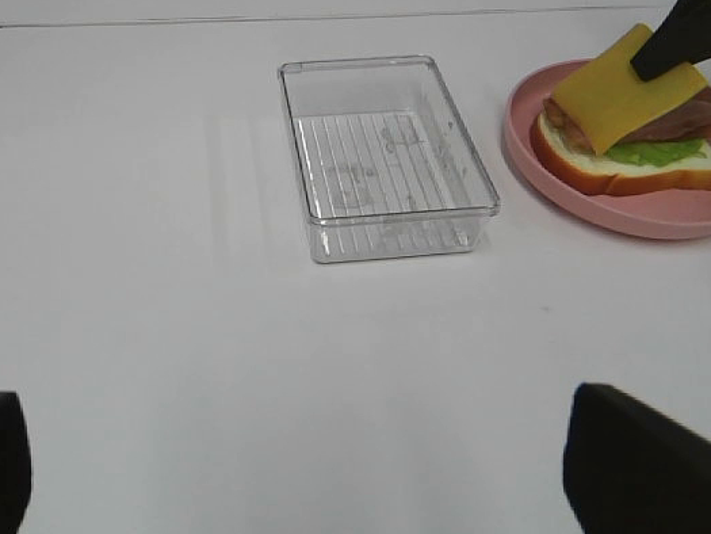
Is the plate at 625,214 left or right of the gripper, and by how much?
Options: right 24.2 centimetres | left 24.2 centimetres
right 24.2 centimetres

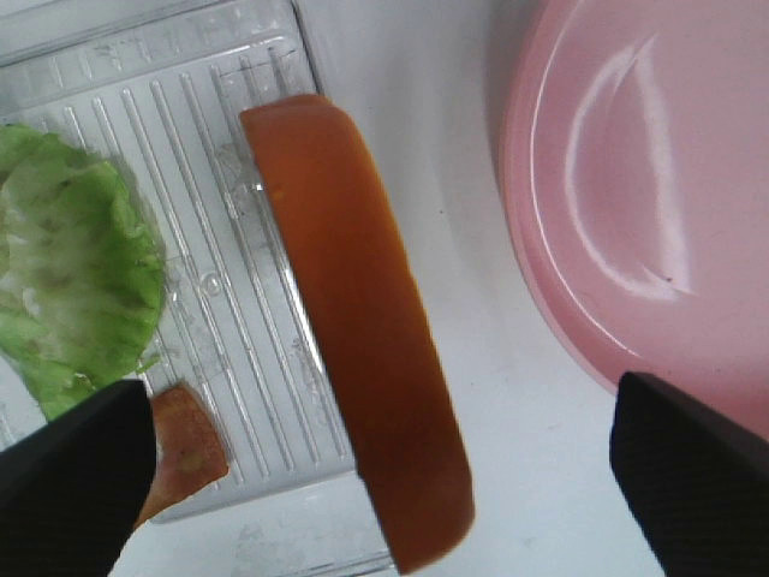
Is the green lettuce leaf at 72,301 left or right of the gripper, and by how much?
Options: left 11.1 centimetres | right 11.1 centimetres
left 11.1 centimetres

